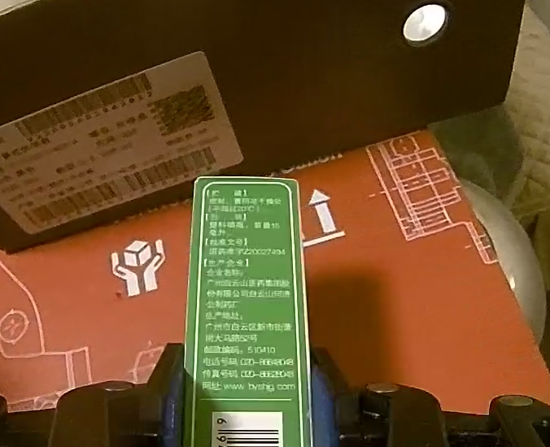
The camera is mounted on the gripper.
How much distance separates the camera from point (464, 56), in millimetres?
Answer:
234mm
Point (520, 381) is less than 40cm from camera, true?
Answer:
yes
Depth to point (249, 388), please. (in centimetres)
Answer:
12.5cm
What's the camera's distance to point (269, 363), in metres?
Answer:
0.128m
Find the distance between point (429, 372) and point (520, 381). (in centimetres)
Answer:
3.4cm
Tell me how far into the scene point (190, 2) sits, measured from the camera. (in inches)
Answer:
7.1in
